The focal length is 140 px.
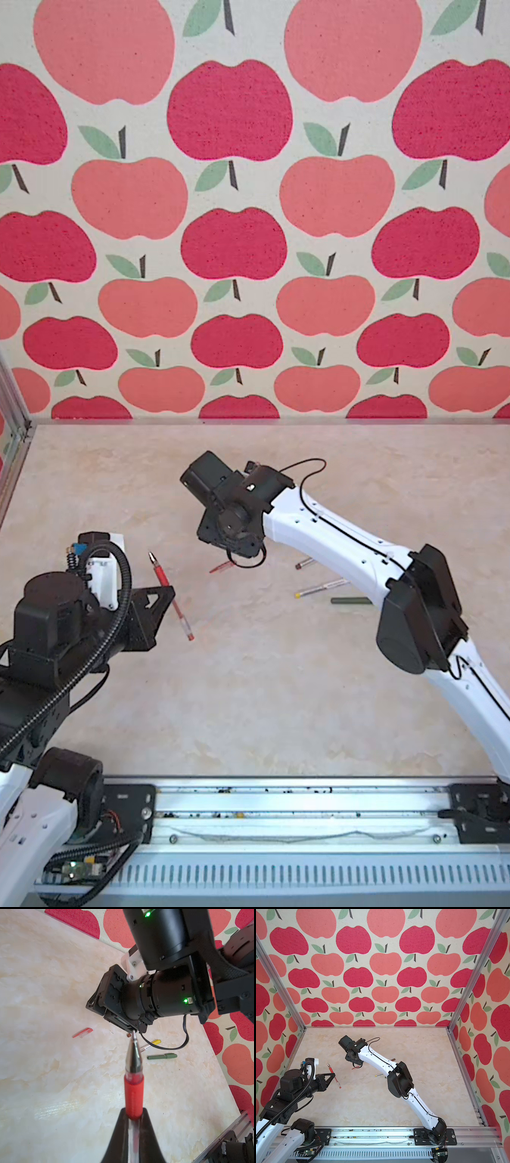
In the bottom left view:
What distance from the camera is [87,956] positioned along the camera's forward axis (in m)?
0.462

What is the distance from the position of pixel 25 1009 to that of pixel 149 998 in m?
0.263

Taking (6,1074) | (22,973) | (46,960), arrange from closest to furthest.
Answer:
1. (6,1074)
2. (22,973)
3. (46,960)

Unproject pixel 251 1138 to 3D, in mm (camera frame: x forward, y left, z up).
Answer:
(383, -345, -263)

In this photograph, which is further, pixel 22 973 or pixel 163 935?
pixel 22 973

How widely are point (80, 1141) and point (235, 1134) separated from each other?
60.1cm

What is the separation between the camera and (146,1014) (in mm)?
194

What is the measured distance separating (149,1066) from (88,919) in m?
0.522

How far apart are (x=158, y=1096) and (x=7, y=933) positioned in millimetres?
536

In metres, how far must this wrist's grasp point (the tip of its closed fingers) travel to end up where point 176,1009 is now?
0.116

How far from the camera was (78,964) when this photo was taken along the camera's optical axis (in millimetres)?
427

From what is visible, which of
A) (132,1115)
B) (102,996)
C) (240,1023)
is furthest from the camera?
(240,1023)

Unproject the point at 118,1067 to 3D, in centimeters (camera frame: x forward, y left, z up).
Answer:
(36.3, 2.1, -7.5)

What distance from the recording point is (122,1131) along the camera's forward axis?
0.072 meters

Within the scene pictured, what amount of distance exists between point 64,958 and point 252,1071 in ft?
2.874

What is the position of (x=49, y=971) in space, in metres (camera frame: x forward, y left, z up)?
(0.363, 0.193, 0.153)

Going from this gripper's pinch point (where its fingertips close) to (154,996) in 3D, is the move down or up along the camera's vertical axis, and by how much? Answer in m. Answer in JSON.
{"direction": "up", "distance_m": 0.094}

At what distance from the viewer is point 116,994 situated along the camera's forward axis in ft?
0.691

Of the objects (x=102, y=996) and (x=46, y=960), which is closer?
(x=102, y=996)

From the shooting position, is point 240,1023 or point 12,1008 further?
point 240,1023

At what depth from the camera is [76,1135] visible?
0.856ft

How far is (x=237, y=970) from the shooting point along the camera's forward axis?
4.36 inches

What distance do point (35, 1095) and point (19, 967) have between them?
0.262 meters

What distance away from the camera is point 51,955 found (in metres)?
0.384

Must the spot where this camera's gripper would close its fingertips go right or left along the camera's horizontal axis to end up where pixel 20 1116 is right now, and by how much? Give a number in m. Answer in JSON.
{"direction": "left", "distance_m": 0.168}

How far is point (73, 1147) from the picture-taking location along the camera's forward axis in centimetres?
25.2

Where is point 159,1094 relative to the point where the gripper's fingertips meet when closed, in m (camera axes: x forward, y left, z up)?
(0.309, -0.089, -0.105)
